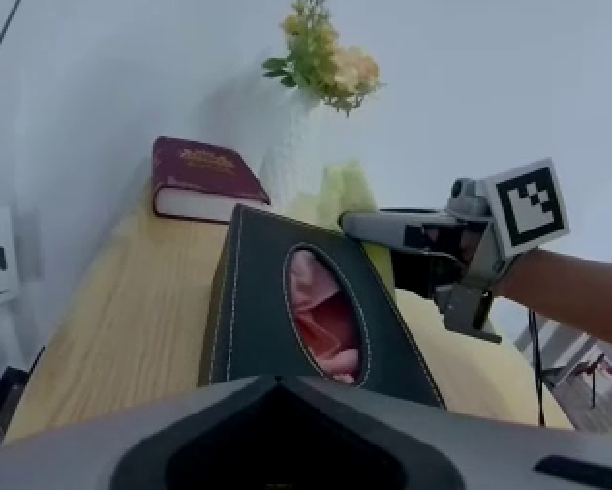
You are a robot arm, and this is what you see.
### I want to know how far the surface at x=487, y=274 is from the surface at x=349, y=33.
20.5 inches

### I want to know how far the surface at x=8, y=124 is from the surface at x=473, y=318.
32.3 inches

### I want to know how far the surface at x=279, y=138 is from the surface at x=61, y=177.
19.0 inches

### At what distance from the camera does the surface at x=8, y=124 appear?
15.3 inches

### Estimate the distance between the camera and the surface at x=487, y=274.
8.8 inches

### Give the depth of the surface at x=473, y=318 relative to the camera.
9.7 inches

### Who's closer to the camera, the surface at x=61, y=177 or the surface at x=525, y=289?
the surface at x=525, y=289

